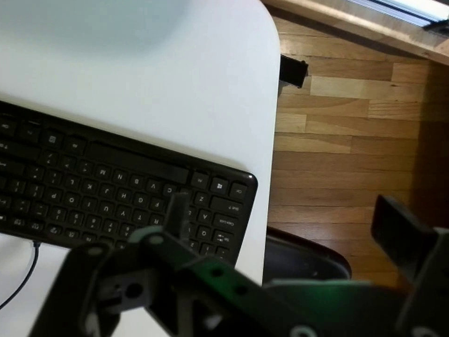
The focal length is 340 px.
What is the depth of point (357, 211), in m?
1.216
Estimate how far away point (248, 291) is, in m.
0.085
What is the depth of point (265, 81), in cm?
39.9
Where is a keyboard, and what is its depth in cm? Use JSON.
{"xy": [25, 174], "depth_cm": 37.3}
